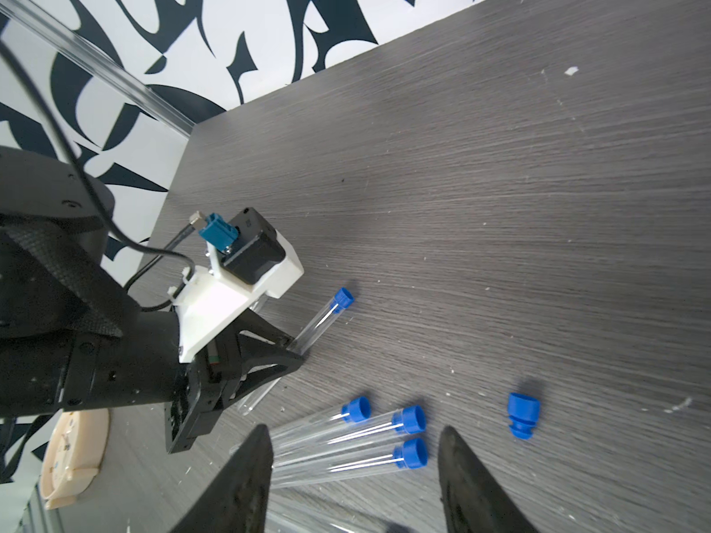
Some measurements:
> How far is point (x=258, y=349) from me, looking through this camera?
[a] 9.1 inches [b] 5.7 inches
a
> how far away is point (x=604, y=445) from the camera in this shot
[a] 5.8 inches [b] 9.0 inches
a
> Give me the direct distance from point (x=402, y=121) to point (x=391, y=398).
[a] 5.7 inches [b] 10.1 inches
b
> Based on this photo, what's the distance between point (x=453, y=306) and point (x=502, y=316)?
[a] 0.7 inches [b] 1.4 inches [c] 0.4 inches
b
